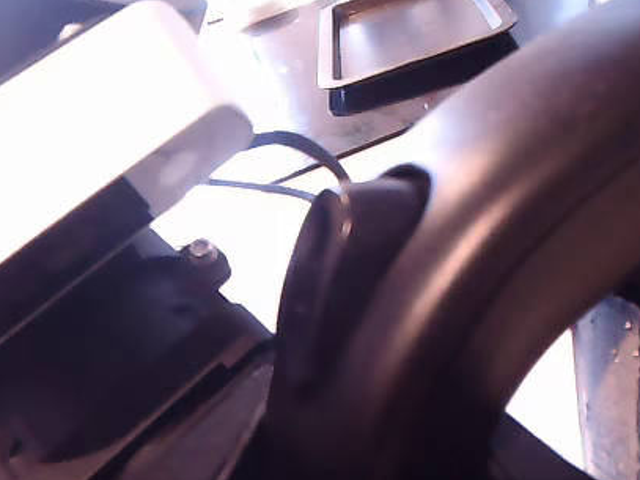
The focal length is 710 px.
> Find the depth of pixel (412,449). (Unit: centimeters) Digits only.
8.3
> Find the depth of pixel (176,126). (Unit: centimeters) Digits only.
11.6
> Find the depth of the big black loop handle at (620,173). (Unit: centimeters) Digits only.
7.8
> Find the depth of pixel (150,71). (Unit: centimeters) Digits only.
11.4
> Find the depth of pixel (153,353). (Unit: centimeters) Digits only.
15.5
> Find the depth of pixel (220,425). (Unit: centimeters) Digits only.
10.5
